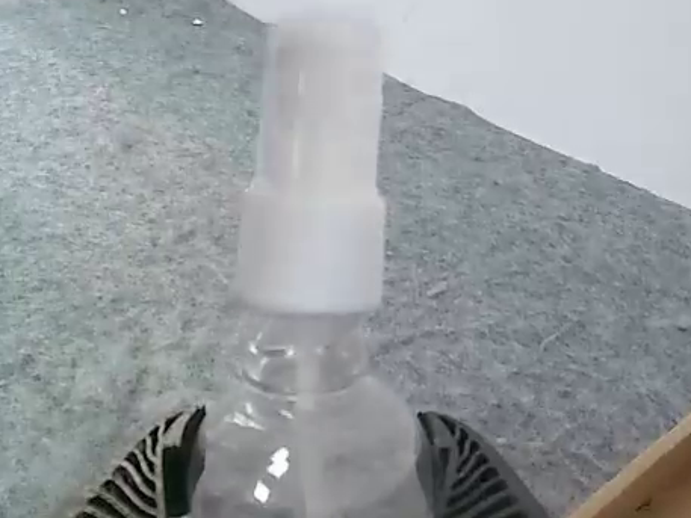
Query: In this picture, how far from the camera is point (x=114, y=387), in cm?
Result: about 28.8 centimeters
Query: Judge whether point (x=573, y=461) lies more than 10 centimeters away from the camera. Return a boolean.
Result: true
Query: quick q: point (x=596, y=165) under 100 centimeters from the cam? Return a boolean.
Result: true
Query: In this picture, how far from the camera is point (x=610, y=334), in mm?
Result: about 345 millimeters
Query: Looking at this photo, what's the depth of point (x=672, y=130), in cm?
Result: about 43.2 centimeters
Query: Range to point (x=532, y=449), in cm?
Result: about 28.4 centimeters
